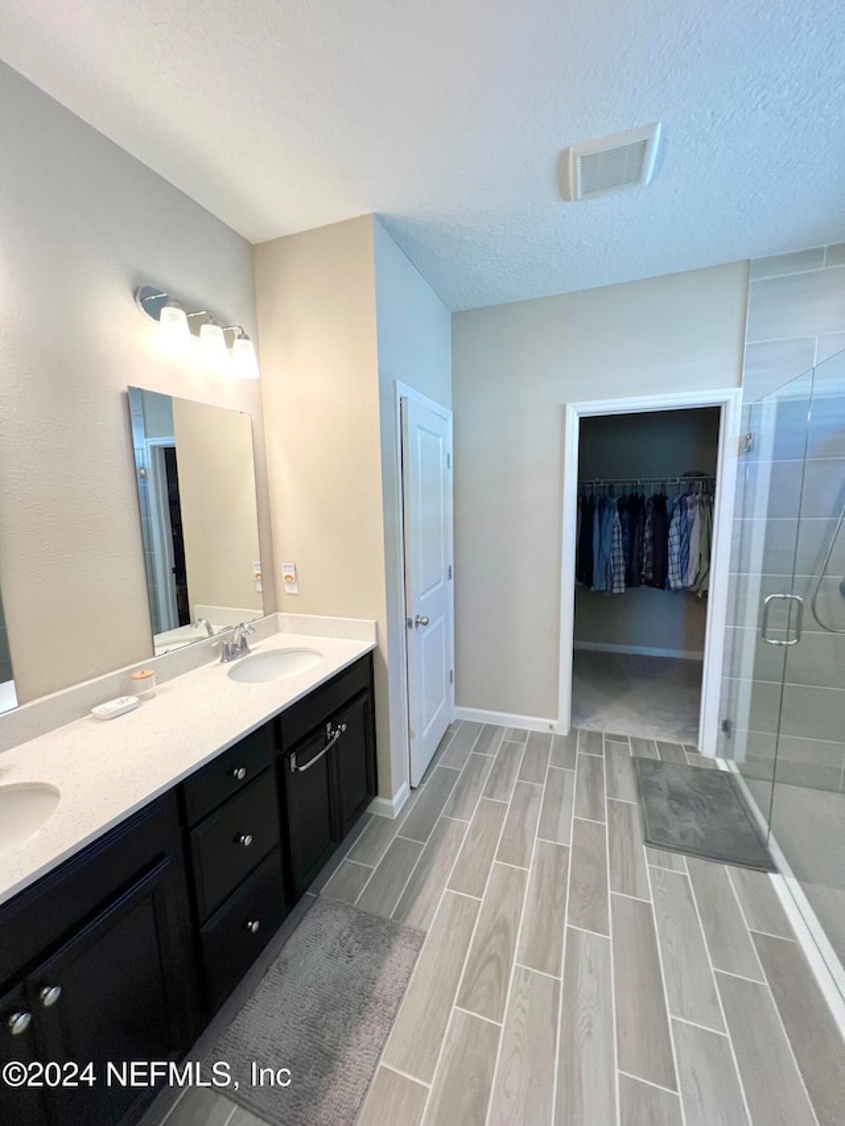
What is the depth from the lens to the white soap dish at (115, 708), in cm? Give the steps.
Opposite edges: (91, 716), (139, 699)
Physical size parallel to the image plane ~ 16.3 cm
Apparent size = sqrt((139 - 91)**2 + (716 - 699)**2) = 51 px
Focal length ~ 440 px
Distance = focal length * physical size / apparent size = 440 * 16.3 / 51 = 140.6 cm
